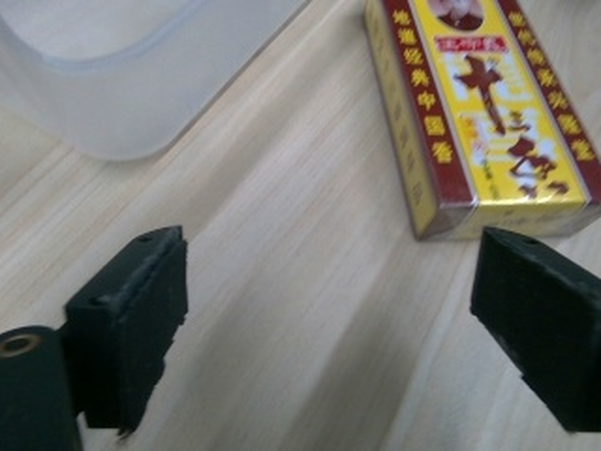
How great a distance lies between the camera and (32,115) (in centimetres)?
13.6

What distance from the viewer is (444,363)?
0.123 metres

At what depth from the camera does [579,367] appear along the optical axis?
0.066 m

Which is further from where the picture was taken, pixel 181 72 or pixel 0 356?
pixel 181 72

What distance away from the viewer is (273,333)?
0.402 ft

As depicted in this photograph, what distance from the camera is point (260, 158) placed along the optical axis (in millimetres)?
151

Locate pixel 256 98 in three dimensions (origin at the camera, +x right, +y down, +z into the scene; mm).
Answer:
(-18, -51, 165)

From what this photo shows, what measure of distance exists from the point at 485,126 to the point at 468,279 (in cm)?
5.1

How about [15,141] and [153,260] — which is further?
[15,141]

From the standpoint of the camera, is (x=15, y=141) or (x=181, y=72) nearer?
(x=181, y=72)

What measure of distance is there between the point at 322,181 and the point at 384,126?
0.037 meters

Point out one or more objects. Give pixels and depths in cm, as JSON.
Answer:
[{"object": "box", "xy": [489, 104], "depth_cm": 14.0}]

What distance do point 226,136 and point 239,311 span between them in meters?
0.068

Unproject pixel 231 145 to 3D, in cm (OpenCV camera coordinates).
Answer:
(-2.6, -3.0, 15.3)

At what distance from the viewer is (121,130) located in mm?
121

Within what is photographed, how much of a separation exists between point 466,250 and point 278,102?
0.091 metres

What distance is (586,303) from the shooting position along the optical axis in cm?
6.4

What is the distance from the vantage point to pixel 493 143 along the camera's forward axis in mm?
132
